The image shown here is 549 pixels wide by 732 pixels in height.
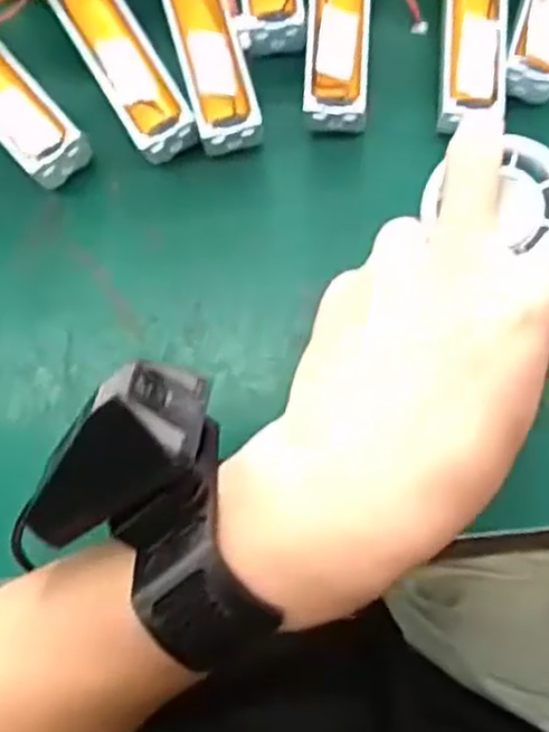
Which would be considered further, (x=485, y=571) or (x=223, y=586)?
(x=485, y=571)

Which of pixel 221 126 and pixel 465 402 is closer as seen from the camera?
pixel 465 402

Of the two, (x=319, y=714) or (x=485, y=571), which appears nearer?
(x=319, y=714)

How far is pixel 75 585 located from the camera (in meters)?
0.277

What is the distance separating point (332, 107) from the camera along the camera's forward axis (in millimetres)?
339

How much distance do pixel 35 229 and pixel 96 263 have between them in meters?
0.032

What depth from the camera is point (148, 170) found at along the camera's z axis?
373mm

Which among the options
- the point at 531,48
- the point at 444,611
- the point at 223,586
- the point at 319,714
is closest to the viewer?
the point at 223,586

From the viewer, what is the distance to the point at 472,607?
0.463m

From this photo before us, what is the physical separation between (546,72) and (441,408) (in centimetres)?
18.0

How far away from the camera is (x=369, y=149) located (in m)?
0.362

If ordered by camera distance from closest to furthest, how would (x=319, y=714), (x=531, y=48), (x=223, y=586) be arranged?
(x=223, y=586) → (x=531, y=48) → (x=319, y=714)

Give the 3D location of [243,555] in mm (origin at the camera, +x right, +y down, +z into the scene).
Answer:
(-8, 53, 238)

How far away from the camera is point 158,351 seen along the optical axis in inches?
14.11

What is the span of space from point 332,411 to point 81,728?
0.431 ft

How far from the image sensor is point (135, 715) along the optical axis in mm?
293

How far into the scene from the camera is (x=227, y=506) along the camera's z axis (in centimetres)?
24.5

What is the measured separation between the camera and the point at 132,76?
0.343 m

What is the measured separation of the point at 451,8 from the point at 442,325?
0.167m

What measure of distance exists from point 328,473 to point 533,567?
0.274 metres

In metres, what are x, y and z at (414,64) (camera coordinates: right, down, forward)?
(0.063, -0.137, 0.355)

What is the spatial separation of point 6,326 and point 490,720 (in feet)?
1.052

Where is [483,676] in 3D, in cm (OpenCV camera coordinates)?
(11.6, 17.0, 45.6)
